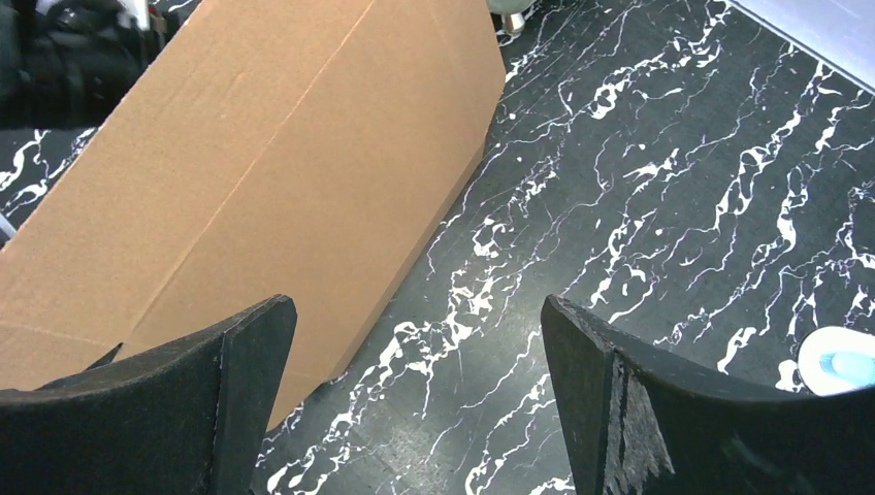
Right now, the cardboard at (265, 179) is 14 centimetres from the gripper tips.
